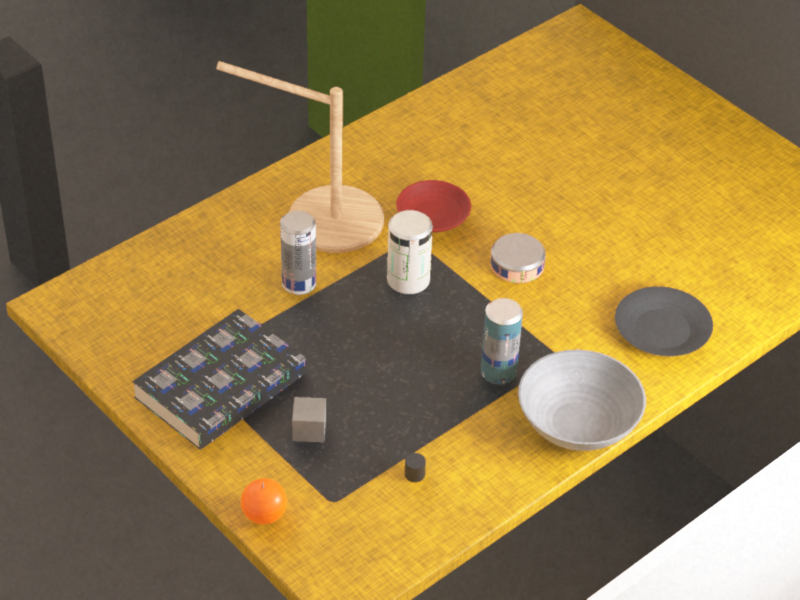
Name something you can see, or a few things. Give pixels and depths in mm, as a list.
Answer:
- bowl [436,203]: 3010 mm
- plate [664,321]: 2832 mm

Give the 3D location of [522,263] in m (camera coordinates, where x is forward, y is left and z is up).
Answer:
(2.870, -0.190, 0.056)

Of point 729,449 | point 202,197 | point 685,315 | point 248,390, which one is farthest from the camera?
point 202,197

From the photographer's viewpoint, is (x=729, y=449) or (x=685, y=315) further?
(x=729, y=449)

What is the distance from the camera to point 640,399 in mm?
2653

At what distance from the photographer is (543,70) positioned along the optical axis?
10.735 feet

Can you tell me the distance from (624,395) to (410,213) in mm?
430

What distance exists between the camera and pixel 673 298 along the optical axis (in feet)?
9.363

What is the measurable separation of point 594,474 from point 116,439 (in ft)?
3.204

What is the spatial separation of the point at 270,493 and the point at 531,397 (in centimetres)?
42.1

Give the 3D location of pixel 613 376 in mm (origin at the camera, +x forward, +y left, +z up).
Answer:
(2702, -311, -111)

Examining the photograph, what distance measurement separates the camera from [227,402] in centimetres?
265.1

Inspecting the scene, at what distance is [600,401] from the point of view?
270.7 centimetres

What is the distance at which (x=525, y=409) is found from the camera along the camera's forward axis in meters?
2.645

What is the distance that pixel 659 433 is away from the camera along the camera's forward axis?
3840mm

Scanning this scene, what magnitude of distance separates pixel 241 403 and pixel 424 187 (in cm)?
56.0

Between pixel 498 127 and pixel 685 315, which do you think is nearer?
pixel 685 315

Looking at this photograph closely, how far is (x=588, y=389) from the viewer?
106.91 inches
